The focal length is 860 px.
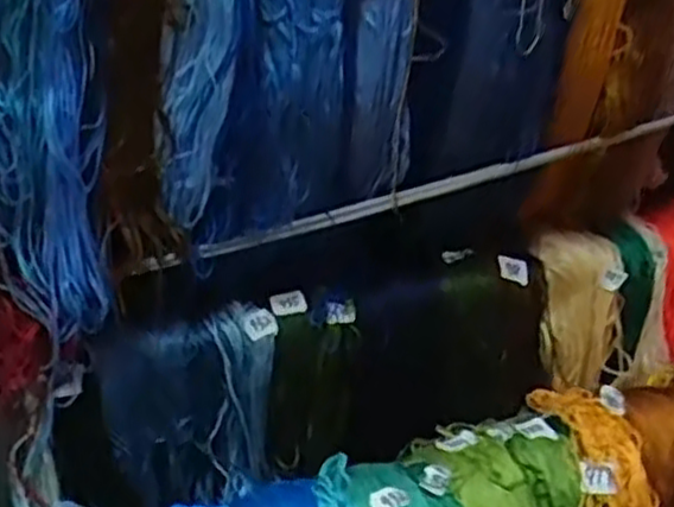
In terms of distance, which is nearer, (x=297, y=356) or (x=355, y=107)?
(x=355, y=107)

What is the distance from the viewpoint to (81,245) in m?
0.50

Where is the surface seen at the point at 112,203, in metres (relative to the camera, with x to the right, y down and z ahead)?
(-0.136, -0.030, 0.517)

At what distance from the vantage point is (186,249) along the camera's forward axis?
553 millimetres

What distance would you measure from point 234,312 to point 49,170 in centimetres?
17.5

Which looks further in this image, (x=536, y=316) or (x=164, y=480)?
(x=536, y=316)

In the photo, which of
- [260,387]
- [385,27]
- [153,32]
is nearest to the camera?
[153,32]

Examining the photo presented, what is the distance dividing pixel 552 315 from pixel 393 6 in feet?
1.01

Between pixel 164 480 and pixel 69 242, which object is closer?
pixel 69 242

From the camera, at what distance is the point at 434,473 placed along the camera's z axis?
0.52 metres

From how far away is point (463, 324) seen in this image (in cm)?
68.1

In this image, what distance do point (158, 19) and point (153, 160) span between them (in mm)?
87

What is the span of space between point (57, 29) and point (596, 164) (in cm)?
42.5

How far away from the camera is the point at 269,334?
60.4 centimetres

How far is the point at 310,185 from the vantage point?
56.5 cm

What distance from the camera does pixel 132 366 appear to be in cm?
56.5

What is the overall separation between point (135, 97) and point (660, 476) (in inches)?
16.18

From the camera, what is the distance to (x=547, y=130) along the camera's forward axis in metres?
0.68

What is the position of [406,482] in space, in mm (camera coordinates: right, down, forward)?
(41, 135, 510)

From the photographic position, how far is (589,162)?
67.8 centimetres

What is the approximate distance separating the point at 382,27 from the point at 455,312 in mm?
241

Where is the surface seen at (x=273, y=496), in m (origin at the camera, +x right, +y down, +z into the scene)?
(-0.037, 0.140, 0.497)

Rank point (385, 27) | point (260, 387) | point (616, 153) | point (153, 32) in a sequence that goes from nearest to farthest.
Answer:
point (153, 32), point (385, 27), point (260, 387), point (616, 153)
